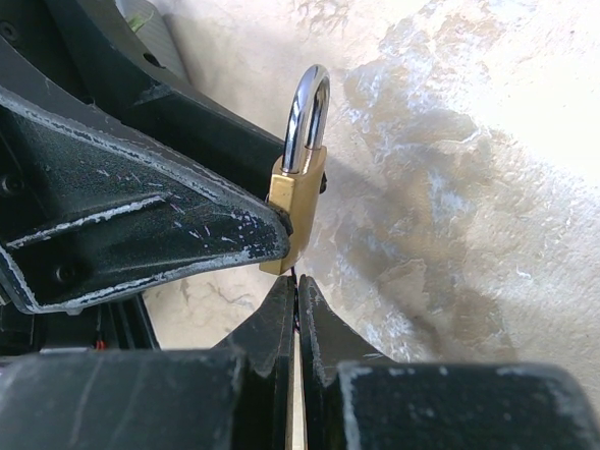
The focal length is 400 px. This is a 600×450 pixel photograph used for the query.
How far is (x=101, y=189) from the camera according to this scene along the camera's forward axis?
0.115 m

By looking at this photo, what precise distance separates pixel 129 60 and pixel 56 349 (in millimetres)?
398

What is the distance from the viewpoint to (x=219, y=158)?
0.147 m

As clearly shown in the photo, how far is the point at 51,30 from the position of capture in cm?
14.2

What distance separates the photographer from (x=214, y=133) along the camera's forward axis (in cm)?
14.4

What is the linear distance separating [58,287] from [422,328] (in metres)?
0.128

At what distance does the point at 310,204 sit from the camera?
0.116m

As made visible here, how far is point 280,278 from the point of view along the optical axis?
0.138 meters

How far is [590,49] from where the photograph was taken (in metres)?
0.122

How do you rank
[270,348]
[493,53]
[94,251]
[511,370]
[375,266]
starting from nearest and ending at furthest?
[511,370], [270,348], [94,251], [493,53], [375,266]

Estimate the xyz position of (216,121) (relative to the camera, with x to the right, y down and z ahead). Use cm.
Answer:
(-2.9, -3.6, 14.2)

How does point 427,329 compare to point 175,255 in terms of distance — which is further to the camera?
point 427,329

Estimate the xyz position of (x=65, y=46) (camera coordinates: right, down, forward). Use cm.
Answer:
(-8.5, -6.5, 14.5)

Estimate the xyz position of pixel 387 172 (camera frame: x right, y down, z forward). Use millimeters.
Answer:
(39, -23, 177)

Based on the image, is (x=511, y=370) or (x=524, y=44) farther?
(x=524, y=44)

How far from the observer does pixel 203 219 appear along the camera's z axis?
0.111m

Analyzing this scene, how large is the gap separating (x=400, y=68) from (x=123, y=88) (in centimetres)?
11.6

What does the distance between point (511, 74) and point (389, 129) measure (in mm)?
53

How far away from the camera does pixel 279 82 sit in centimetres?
25.7

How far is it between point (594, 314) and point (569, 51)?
0.267 ft

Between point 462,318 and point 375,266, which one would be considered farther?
point 375,266

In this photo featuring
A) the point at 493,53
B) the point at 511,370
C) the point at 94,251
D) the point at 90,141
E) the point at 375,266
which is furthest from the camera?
the point at 375,266

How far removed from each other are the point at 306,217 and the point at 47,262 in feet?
0.265
